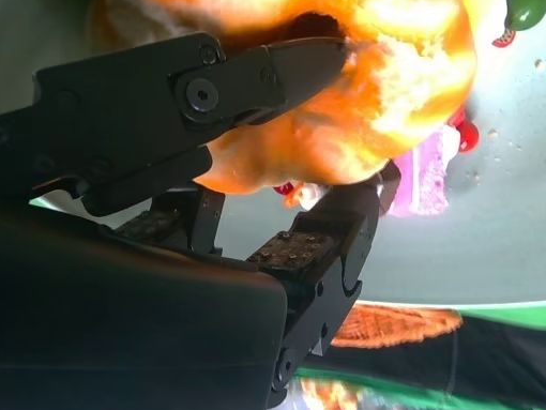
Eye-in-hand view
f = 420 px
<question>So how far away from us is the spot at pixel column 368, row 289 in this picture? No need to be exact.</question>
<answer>About 9 in.</answer>
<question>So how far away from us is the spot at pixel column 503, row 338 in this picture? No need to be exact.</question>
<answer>About 37 in.</answer>
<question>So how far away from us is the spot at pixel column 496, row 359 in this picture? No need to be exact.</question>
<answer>About 36 in.</answer>
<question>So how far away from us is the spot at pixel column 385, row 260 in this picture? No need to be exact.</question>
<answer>About 9 in.</answer>
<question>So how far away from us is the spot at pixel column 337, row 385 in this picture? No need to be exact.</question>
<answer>About 36 in.</answer>
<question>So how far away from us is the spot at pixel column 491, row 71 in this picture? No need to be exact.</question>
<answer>About 7 in.</answer>
